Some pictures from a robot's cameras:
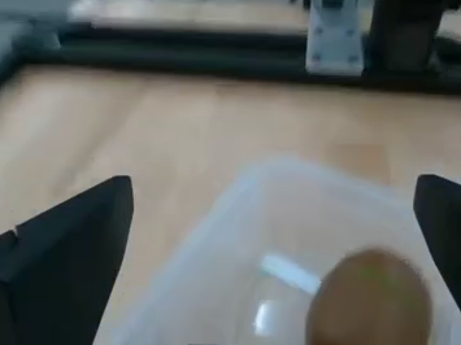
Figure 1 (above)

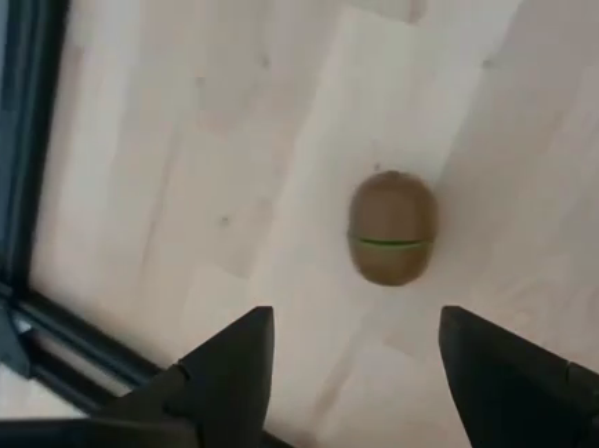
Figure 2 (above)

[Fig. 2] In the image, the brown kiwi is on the right.
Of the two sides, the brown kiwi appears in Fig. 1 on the right.
